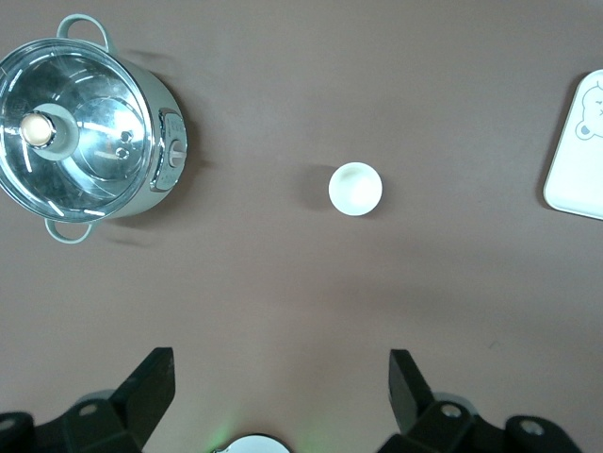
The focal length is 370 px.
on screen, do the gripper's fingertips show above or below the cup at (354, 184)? below
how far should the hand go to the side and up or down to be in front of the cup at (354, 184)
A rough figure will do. 86 millimetres right and 97 millimetres up
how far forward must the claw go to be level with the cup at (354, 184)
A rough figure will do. 400 millimetres
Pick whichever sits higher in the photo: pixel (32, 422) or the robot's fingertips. the robot's fingertips
